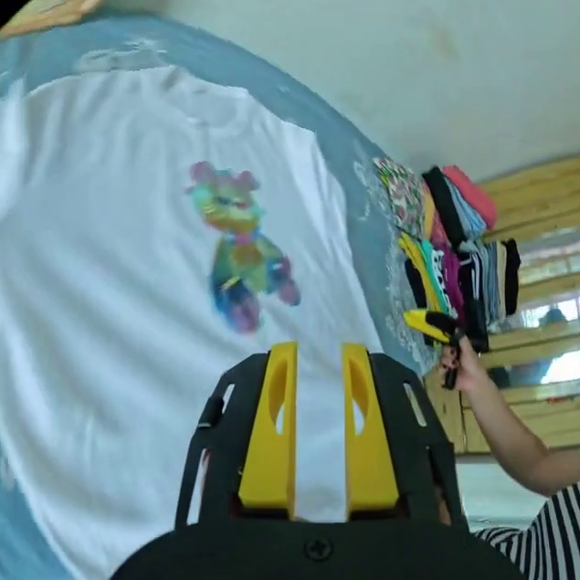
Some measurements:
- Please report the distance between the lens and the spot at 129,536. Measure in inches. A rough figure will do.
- 6 inches, roughly.
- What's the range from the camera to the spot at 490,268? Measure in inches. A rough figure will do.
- Approximately 40 inches.
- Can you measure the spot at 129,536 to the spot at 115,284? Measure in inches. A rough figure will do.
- It comes to 11 inches.
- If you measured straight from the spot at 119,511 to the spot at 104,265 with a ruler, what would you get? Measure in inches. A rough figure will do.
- I get 11 inches.
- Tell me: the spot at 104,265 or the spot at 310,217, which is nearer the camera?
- The spot at 104,265 is the nearer one.
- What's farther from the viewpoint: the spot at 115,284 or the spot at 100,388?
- The spot at 115,284 sits farther back.
